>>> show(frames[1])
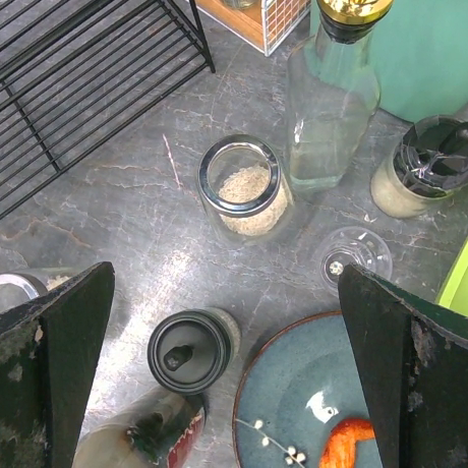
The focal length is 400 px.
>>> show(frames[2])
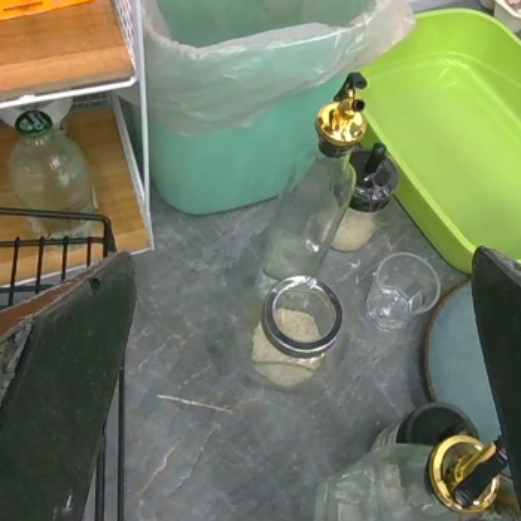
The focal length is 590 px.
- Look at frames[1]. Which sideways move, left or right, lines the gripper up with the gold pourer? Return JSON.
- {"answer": "right"}
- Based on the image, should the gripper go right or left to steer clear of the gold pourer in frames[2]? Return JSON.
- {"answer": "left"}
